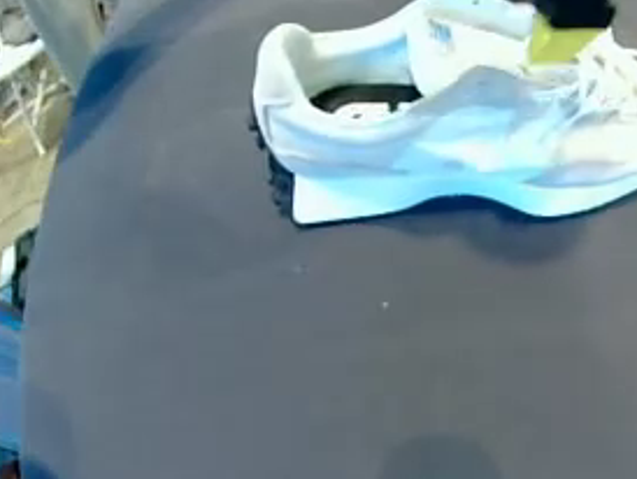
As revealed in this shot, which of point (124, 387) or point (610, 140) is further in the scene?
point (124, 387)

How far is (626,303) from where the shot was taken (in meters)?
0.25

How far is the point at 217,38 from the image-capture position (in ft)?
1.52

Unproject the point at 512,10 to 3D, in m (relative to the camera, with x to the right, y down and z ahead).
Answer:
(0.100, -0.142, 0.252)

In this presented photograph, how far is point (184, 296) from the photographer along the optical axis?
12.96 inches

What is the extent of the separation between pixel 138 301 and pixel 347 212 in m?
0.16

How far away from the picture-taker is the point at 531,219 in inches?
11.55

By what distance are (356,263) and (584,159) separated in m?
0.15

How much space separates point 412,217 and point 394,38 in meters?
0.12

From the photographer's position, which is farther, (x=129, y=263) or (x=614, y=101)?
(x=129, y=263)

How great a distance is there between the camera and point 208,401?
0.953 feet

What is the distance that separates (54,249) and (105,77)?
208 mm

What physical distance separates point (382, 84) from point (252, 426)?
0.23m

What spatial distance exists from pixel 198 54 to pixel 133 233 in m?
0.20

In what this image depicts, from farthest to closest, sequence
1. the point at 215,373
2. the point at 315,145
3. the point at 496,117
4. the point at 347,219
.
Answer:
the point at 347,219 → the point at 215,373 → the point at 315,145 → the point at 496,117

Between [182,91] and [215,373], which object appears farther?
[182,91]

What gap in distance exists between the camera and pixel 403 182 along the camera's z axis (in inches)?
11.20

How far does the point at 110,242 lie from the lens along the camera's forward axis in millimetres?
372

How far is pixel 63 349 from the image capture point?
0.34 metres

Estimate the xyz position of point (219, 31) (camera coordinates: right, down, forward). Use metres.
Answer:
(-0.112, -0.217, 0.470)

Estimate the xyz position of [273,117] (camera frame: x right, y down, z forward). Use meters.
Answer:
(-0.027, -0.066, 0.259)

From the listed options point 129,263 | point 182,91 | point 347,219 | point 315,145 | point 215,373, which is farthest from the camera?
point 182,91

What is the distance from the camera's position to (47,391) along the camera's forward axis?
330 mm
